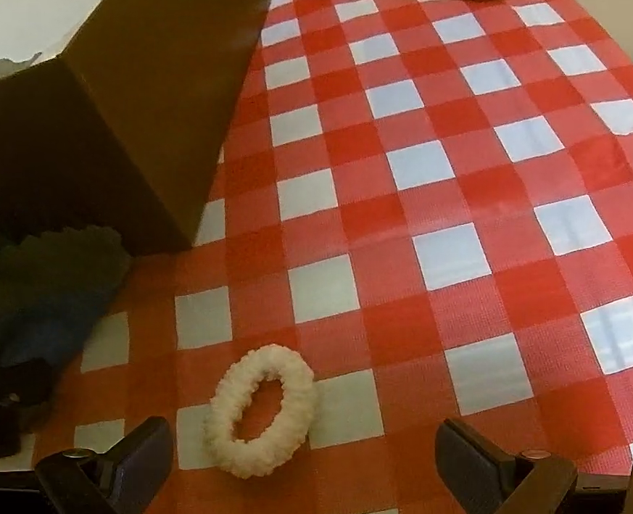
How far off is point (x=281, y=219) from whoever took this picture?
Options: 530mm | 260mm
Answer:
260mm
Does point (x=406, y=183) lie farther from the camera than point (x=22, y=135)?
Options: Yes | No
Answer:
Yes
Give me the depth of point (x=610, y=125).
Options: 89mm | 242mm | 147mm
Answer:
242mm
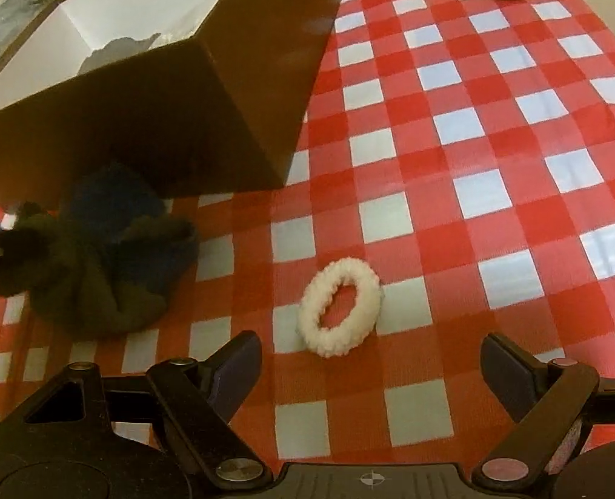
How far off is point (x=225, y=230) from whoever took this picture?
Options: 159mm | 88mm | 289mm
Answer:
289mm
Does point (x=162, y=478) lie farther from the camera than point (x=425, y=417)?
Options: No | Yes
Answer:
No
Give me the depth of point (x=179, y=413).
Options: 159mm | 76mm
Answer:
76mm
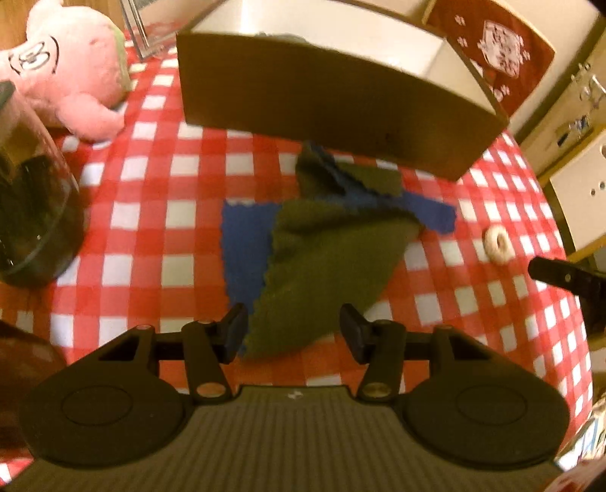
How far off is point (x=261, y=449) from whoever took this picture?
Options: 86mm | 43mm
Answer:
43mm
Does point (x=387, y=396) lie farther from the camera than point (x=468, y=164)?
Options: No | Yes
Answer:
No
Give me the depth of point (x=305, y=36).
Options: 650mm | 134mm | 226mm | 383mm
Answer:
383mm
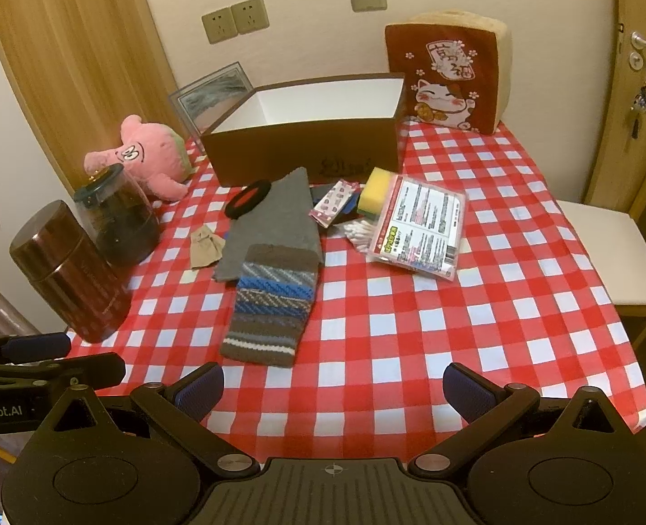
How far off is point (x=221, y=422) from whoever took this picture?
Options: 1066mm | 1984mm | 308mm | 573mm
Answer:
308mm
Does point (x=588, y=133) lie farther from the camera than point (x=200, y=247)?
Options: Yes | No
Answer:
Yes
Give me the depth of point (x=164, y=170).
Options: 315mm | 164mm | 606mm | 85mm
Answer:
606mm
